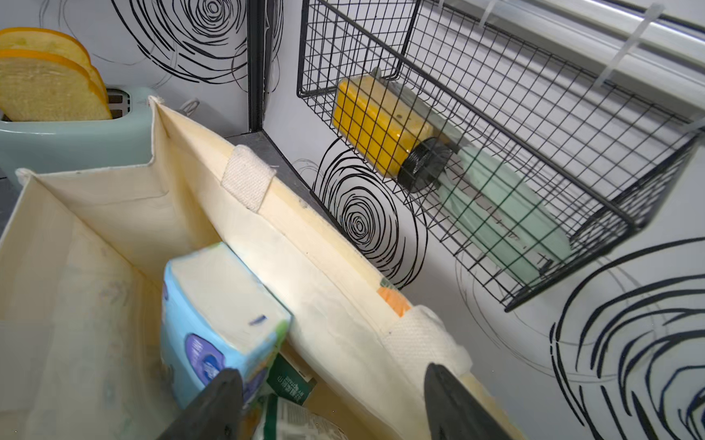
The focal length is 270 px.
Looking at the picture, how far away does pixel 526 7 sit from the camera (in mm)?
246

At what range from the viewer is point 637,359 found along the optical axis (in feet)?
0.978

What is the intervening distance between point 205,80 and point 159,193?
56.3 centimetres

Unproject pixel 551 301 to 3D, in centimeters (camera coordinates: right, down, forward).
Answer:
(23.8, 9.2, 34.6)

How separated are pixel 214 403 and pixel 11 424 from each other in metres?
0.132

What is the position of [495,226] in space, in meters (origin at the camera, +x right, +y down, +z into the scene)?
(0.090, 0.004, 0.181)

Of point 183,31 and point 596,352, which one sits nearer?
point 596,352

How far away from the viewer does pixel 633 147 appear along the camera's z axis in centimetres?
23.3

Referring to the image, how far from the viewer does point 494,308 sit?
0.402 m

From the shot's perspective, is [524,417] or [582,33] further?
[524,417]

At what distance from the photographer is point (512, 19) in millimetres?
253

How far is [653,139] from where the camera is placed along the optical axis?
0.733ft

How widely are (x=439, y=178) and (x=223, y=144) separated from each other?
0.149 metres

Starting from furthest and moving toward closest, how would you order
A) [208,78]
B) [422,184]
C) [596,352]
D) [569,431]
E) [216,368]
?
[208,78] → [569,431] → [596,352] → [422,184] → [216,368]

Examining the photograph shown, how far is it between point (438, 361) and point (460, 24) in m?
0.312

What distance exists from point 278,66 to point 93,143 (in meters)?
0.428

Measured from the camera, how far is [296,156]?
2.272 feet

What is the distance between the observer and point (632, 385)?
307 mm

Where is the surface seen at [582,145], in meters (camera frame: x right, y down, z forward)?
(0.202, -0.061, 0.257)

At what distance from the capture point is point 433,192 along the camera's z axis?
0.700 feet

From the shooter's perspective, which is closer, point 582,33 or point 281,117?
point 582,33

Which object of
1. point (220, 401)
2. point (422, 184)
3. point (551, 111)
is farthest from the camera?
point (551, 111)

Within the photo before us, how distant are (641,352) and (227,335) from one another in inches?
15.53
